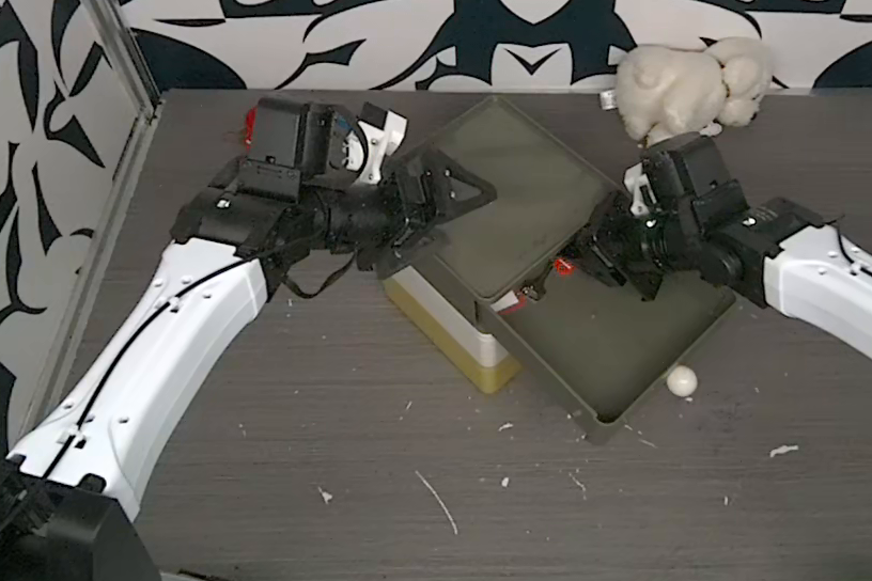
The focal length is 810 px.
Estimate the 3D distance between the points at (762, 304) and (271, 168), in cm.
39.4
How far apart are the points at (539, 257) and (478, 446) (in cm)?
25.3
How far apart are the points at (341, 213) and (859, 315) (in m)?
0.396
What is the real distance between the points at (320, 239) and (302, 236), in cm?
5.4
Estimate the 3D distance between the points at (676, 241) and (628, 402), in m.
0.150
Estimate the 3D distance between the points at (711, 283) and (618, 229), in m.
0.135
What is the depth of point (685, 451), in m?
0.895
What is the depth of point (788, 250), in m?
0.603
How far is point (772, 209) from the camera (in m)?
0.647
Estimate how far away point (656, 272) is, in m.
0.750
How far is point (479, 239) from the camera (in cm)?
80.5
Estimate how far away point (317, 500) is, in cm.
85.2
